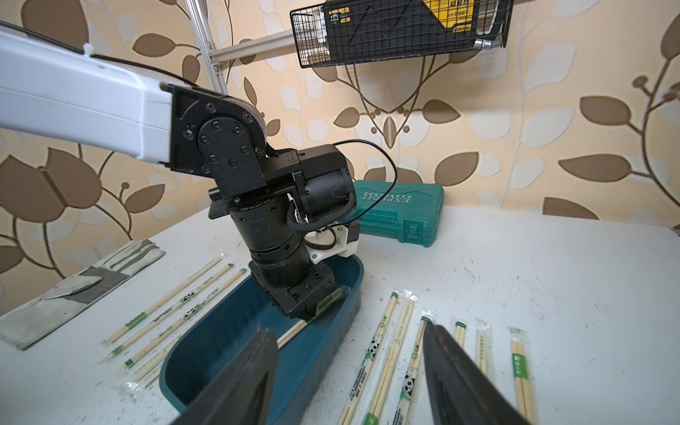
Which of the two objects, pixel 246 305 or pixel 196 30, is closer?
pixel 246 305

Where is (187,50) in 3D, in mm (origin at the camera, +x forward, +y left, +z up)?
(756, 502, 471)

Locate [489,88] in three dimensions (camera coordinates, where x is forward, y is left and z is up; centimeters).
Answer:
(49.7, -30.2, 23.5)

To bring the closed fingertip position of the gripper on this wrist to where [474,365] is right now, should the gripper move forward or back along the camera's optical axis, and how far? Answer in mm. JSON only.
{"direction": "back", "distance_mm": 19}

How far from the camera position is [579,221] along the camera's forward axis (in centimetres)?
47.8

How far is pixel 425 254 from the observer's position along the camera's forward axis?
0.456 metres

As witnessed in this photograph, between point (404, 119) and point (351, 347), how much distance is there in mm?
502

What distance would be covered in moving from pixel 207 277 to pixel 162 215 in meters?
0.408

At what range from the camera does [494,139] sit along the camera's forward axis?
52.9 centimetres

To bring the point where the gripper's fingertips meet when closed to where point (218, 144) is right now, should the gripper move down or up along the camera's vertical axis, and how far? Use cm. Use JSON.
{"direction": "up", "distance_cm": 10.0}

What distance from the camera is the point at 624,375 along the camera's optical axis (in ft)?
0.811

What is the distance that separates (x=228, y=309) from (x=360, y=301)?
0.190 metres

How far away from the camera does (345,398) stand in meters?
0.266

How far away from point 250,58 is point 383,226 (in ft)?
2.196

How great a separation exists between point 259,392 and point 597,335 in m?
0.399

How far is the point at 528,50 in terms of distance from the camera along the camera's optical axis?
0.445 metres

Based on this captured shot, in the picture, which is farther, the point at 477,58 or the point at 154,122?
the point at 477,58

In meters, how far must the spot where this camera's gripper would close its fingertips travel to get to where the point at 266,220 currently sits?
0.163

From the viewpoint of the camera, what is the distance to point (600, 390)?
0.787 ft

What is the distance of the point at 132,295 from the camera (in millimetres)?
470

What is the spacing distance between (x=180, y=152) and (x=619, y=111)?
0.667 m

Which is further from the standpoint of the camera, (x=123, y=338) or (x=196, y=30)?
(x=196, y=30)

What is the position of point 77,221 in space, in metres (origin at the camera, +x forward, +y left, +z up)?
(0.590, 0.667, -0.030)

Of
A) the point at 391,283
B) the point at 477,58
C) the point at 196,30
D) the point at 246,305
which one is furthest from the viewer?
the point at 196,30

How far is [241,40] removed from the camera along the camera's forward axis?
738 millimetres

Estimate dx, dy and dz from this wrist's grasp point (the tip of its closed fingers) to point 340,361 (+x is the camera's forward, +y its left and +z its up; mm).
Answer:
(207, 7, -131)

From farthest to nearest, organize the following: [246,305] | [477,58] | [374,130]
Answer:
1. [374,130]
2. [477,58]
3. [246,305]
